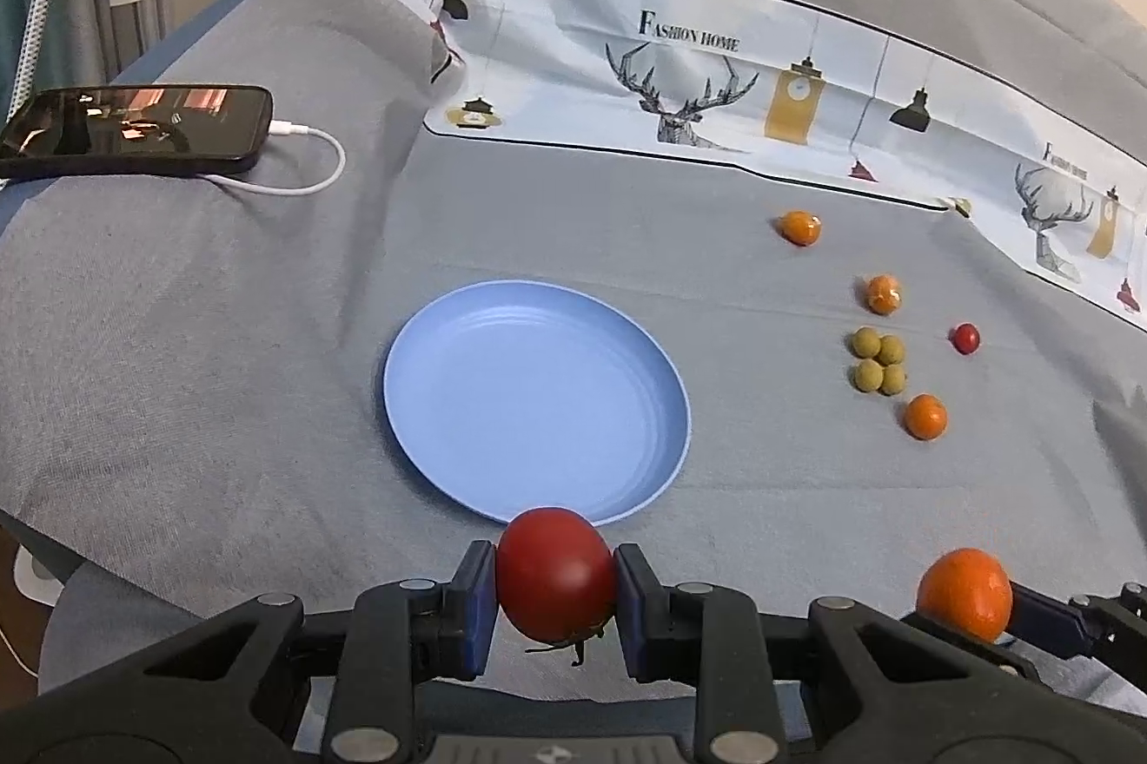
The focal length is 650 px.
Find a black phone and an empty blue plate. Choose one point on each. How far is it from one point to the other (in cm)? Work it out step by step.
Black phone: pixel (135, 133), depth ≈ 26.5 cm
Empty blue plate: pixel (534, 395), depth ≈ 42.9 cm
Gap across the image ≈ 24.8 cm
Depth gap = 42.9 - 26.5 = 16.4 cm
Total distance = √(gap across the image² + depth gap²) = √(24.8² + 16.4²) = 29.7 cm
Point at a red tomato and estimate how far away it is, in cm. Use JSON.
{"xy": [556, 575], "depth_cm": 12.7}
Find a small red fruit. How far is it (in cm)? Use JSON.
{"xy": [964, 339], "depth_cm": 57.9}
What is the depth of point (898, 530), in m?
0.430
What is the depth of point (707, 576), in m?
0.383
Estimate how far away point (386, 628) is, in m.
0.085
